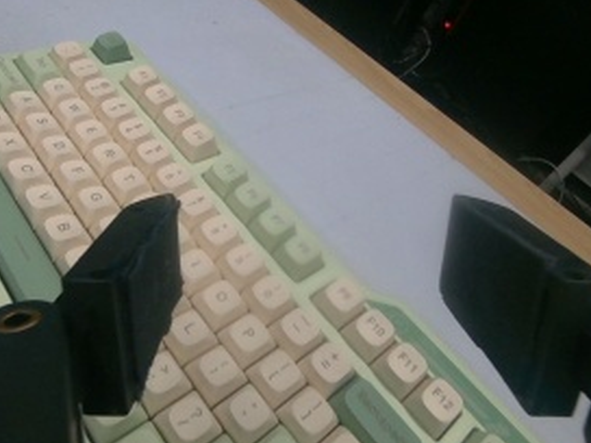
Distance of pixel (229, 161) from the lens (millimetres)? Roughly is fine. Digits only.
242
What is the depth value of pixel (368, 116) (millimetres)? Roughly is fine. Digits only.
402
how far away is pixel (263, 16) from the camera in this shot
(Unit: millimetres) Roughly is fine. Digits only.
470
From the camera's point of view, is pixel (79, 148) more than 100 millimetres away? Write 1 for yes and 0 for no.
1
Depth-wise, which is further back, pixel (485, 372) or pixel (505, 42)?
pixel (505, 42)
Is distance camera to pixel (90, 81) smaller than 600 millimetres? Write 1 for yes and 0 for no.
1
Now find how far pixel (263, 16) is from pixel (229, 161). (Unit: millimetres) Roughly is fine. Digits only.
288
